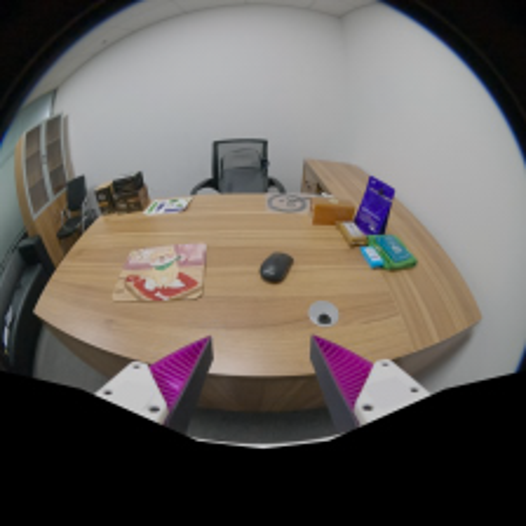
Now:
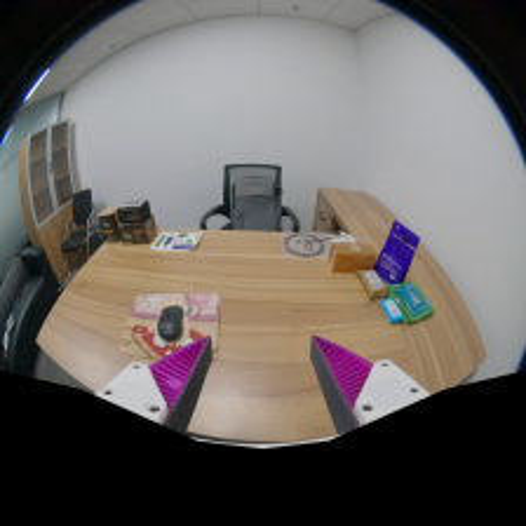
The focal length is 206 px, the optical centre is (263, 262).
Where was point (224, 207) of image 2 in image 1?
[212, 180]
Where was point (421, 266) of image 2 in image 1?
[401, 222]
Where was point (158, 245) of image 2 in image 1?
[151, 210]
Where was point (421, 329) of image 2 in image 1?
[405, 277]
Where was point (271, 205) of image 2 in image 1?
[257, 176]
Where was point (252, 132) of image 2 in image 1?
[239, 110]
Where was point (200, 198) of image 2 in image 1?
[190, 175]
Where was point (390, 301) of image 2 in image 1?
[371, 249]
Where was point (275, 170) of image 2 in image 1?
[262, 144]
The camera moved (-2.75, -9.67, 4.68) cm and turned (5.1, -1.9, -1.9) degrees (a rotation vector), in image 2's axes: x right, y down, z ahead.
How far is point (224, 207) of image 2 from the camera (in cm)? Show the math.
In image 1: (212, 180)
Lens distortion: too large to triangulate
Estimated depth ≈ 144.2 cm
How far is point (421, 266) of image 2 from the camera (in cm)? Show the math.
In image 1: (401, 222)
Lens distortion: too large to triangulate
Estimated depth ≈ 69.3 cm
